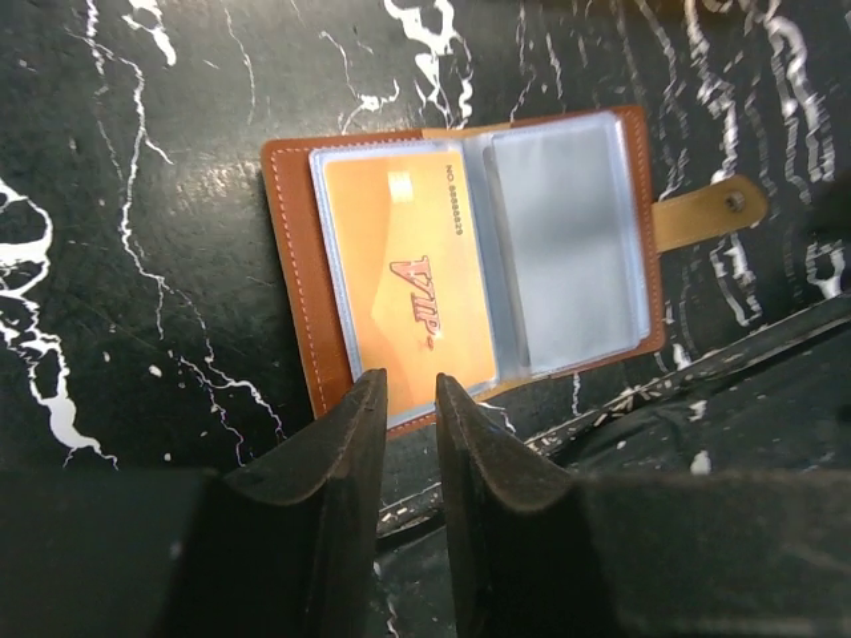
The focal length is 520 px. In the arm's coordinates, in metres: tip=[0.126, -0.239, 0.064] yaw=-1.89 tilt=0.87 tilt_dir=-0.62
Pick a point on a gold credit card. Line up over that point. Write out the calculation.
Gold credit card: at (400, 206)
Where the gripper would land: (364, 363)
Offset right in the image ≈ 0.007 m
Offset up in the image ≈ 0.056 m
Image right, in the arm's axes = (cos(yaw), sin(yaw)) = (cos(-1.89), sin(-1.89)) = (-0.314, -0.949)
Image up, in the arm's axes = (-sin(yaw), cos(yaw)) = (0.949, -0.314)
Move = offset right * image right + offset up * image up = 0.007 * (-0.314, -0.949) + 0.056 * (0.949, -0.314) = (0.051, -0.024) m
New position = tip + move = (0.126, -0.239) + (0.051, -0.024) = (0.177, -0.263) m
Distance to move = sqrt(0.051^2 + (-0.024)^2) = 0.056 m
Lined up before the move (within 0.02 m)? 0.056 >= 0.02, so no
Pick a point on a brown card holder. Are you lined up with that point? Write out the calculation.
Brown card holder: at (731, 205)
Where the gripper would land: (364, 363)
Offset right in the image ≈ 0.170 m
Offset up in the image ≈ 0.070 m
Image right, in the arm's axes = (cos(yaw), sin(yaw)) = (cos(-1.89), sin(-1.89)) = (-0.314, -0.949)
Image up, in the arm's axes = (-sin(yaw), cos(yaw)) = (0.949, -0.314)
Move = offset right * image right + offset up * image up = 0.170 * (-0.314, -0.949) + 0.070 * (0.949, -0.314) = (0.013, -0.183) m
New position = tip + move = (0.126, -0.239) + (0.013, -0.183) = (0.139, -0.422) m
Distance to move = sqrt(0.013^2 + (-0.183)^2) = 0.183 m
Lined up (within 0.02 m)? 0.183 >= 0.02, so no
